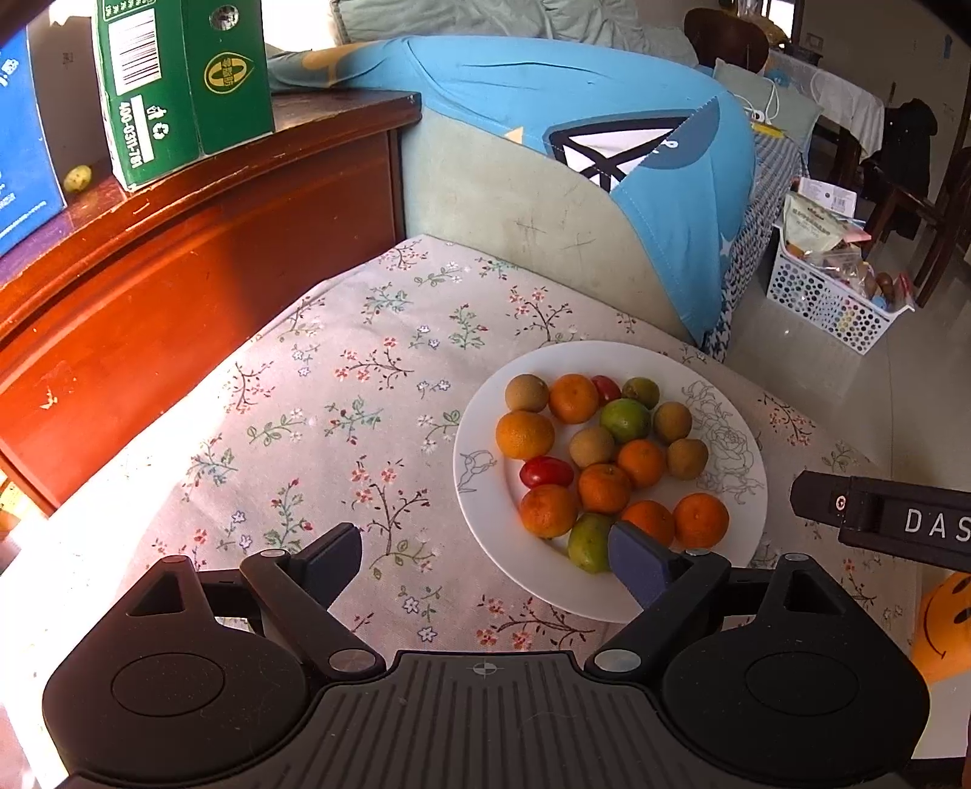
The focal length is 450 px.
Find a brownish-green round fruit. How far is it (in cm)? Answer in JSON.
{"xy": [672, 417], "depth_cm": 27.3}
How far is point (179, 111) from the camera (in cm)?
18.6
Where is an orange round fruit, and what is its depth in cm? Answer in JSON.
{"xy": [524, 434], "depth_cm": 25.8}
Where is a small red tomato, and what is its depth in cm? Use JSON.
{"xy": [544, 470], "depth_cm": 25.6}
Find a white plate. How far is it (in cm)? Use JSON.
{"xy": [490, 488], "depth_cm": 26.0}
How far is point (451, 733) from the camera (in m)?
0.05
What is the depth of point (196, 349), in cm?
31.6
